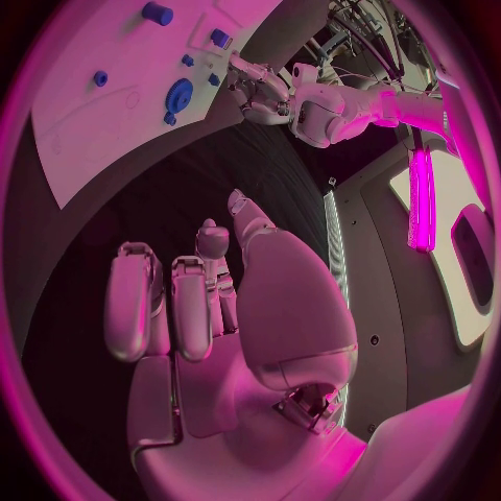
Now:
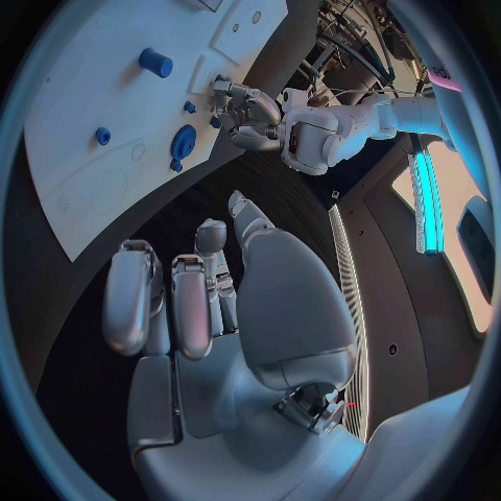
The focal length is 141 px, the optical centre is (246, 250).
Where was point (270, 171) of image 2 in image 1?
[269, 147]
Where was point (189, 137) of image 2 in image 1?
[185, 90]
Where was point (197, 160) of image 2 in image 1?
[193, 117]
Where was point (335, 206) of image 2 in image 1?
[331, 192]
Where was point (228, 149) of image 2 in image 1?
[226, 113]
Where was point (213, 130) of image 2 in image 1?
[211, 88]
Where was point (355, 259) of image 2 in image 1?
[346, 248]
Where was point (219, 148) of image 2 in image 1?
[216, 111]
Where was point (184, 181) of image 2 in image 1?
[177, 137]
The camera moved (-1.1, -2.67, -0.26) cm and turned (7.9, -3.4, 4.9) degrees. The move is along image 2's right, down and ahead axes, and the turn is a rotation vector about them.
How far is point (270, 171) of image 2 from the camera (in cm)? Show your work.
In image 1: (269, 147)
Lens distortion: too large to triangulate
Depth ≈ 183.4 cm
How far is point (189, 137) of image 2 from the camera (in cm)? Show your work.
In image 1: (185, 90)
Lens distortion: too large to triangulate
Depth ≈ 21.7 cm
